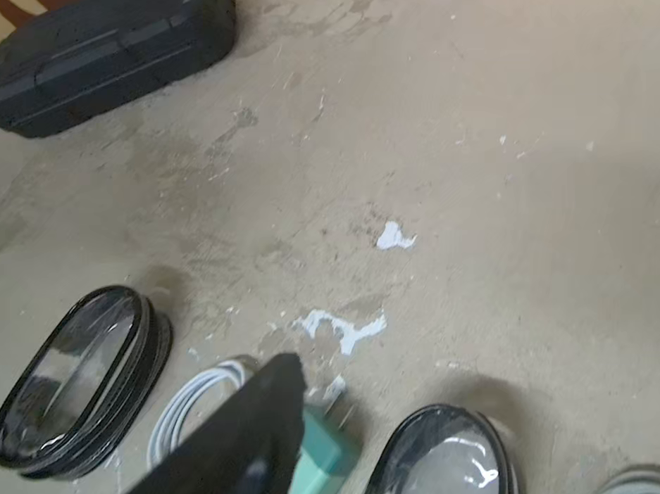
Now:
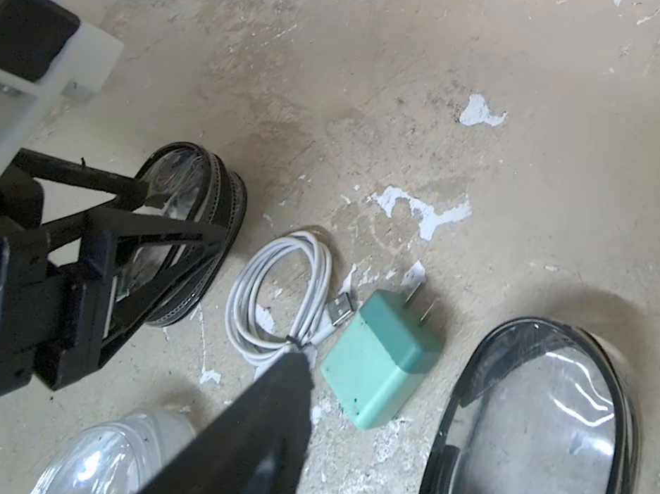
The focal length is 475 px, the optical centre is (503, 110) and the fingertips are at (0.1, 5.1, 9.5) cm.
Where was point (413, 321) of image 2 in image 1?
[334, 427]
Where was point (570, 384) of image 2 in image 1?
[469, 464]
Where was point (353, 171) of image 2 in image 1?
[279, 299]
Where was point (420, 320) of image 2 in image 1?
[340, 426]
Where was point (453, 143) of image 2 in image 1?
[371, 265]
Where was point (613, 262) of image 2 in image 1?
[502, 353]
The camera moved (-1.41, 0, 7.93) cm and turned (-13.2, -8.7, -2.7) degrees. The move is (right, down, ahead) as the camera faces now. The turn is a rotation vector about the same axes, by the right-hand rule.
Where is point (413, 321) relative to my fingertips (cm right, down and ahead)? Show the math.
In image 1: (334, 427)
Lens distortion: small, but non-square pixels can throw off triangulation
Estimated depth ~ 24.1 cm
Right of the camera ~ -4.6 cm
Down from the camera ~ 10.0 cm
From the fingertips = (right, down, depth) - fingertips = (-4.6, 10.0, 24.1) - (0.1, 5.1, 9.5) = (-4.7, 4.9, 14.6) cm
Is that point where the fingertips would close? no
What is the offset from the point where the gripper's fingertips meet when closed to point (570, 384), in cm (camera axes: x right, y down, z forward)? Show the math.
In image 1: (469, 464)
Lens distortion: small, but non-square pixels can throw off triangulation
Estimated depth ~ 22.1 cm
Right of the camera ~ 3.1 cm
Down from the camera ~ 11.9 cm
From the fingertips = (right, down, depth) - fingertips = (3.1, 11.9, 22.1) - (0.1, 5.1, 9.5) = (3.0, 6.8, 12.6) cm
Is that point where the fingertips would close? no
